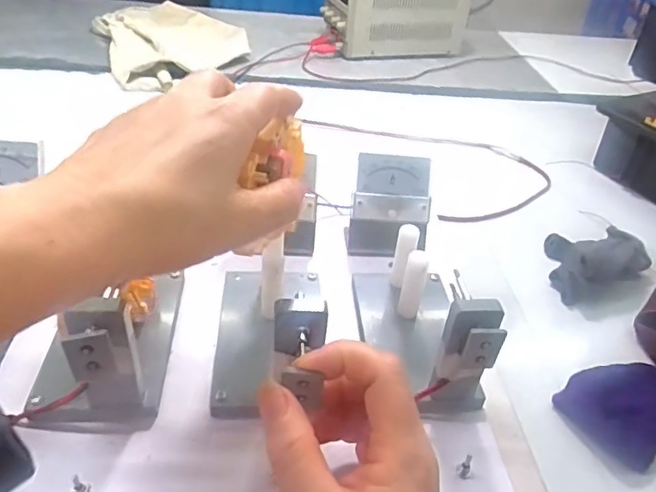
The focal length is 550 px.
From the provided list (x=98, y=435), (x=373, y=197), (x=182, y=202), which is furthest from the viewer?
(x=373, y=197)

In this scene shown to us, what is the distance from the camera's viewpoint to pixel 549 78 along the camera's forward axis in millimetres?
1057

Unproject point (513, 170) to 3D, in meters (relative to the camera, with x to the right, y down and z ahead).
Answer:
(0.254, -0.104, 0.736)

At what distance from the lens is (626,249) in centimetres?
53.4

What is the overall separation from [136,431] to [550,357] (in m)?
0.350

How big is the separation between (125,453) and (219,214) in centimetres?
15.7

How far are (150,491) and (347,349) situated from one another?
132mm

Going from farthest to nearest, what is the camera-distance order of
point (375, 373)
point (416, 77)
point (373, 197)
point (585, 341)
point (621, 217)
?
point (416, 77) → point (621, 217) → point (585, 341) → point (373, 197) → point (375, 373)

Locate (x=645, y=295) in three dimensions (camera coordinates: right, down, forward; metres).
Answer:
(0.327, 0.051, 0.546)

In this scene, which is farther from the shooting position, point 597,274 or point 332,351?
point 597,274

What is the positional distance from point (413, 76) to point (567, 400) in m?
0.721

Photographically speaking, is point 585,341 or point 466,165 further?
point 466,165

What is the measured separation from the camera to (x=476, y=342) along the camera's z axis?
0.282 meters

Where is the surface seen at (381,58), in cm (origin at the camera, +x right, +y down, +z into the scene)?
(10.3, -35.8, 103.6)

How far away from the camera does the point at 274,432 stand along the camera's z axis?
23.6 centimetres

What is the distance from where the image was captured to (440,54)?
1091mm

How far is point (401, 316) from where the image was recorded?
381mm

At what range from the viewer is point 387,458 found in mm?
228

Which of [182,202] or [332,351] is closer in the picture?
[182,202]

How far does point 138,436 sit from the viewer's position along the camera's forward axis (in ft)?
1.009

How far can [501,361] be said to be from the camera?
47.0 cm

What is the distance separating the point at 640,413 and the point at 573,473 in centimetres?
7.8
